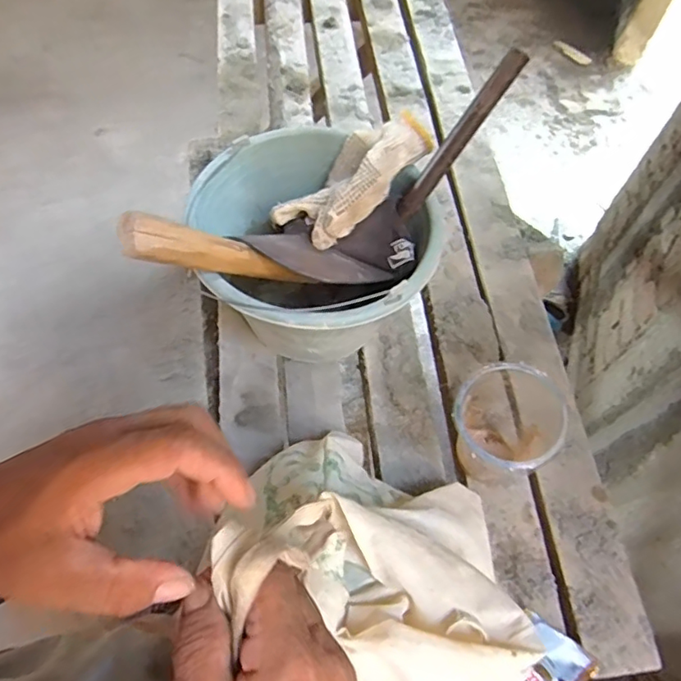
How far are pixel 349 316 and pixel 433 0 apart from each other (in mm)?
814

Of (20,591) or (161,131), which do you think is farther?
(161,131)

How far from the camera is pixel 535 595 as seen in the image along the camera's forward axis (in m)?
0.52

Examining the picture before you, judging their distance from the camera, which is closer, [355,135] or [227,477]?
[227,477]

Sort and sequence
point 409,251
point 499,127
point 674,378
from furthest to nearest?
point 499,127 → point 674,378 → point 409,251

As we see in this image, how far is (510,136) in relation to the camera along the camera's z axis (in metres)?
2.03

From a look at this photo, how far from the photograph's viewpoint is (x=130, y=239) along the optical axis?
41.0 cm

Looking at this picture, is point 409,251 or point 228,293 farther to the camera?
point 409,251

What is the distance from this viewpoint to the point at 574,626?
0.52 meters

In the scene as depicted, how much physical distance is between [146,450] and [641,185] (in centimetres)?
150.4

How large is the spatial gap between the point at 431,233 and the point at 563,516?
31.5cm

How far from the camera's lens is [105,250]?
1653 millimetres

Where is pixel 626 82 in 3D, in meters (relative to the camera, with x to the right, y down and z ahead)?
(1.174, -1.060, 2.257)

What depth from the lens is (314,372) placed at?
2.078ft

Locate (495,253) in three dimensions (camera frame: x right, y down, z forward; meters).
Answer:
(0.201, -0.113, 0.718)

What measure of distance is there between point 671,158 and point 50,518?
144.6 centimetres

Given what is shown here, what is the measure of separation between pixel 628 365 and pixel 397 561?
3.151 feet

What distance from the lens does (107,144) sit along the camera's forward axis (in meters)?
1.87

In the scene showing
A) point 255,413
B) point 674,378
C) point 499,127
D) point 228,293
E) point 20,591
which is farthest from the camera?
point 499,127

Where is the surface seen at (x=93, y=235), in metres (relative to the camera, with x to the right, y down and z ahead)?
(-0.764, -0.324, 1.696)

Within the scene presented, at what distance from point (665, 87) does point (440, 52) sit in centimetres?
177.2

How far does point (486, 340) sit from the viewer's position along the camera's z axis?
66.5cm

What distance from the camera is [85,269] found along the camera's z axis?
163.9cm
